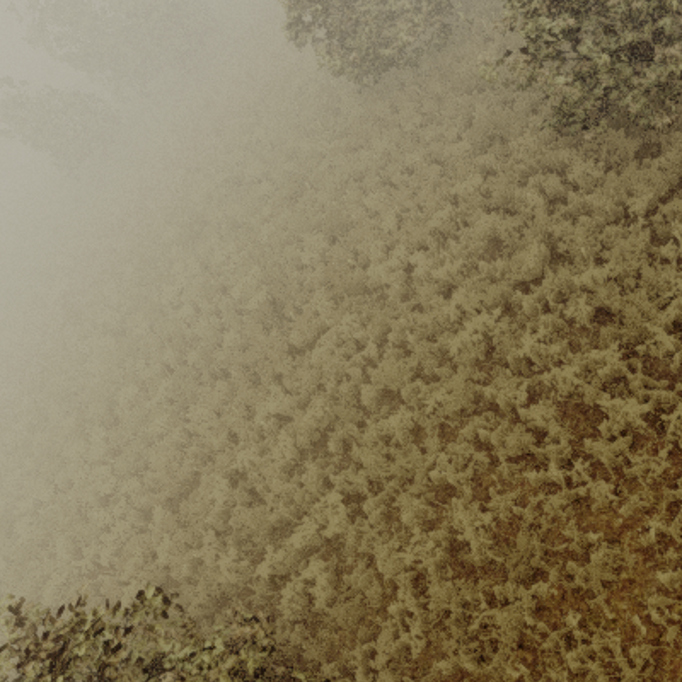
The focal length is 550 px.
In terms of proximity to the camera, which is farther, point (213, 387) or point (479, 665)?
point (213, 387)

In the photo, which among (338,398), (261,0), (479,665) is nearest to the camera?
(479,665)

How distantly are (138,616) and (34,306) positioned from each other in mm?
19534

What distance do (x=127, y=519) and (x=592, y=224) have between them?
1053 centimetres

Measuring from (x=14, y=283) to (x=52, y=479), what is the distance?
14593mm

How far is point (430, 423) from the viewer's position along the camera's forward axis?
8.75 metres

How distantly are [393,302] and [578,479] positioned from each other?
16.1 ft

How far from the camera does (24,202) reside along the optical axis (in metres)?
31.7

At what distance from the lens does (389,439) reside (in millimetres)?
9235

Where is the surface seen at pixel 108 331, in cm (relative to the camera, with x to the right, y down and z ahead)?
(-691, -26, 1643)

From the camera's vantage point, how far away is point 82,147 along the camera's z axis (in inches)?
1055

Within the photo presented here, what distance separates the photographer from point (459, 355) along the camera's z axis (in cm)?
937

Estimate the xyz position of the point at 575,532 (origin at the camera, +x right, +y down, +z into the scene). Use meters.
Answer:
(2.87, 2.35, 6.54)

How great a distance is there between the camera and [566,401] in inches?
310

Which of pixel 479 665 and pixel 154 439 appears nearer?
pixel 479 665

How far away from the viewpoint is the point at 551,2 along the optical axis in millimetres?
7626

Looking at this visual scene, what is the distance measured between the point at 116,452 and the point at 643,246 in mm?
11987

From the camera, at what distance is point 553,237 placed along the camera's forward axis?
9.51 meters

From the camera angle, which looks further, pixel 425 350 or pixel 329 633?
pixel 425 350

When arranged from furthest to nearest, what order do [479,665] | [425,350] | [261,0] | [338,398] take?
[261,0], [338,398], [425,350], [479,665]

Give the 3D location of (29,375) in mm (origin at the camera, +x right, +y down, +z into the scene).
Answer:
(-10216, 1177, 18166)

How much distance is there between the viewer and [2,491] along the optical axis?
587 inches

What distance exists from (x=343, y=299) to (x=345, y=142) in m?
5.53
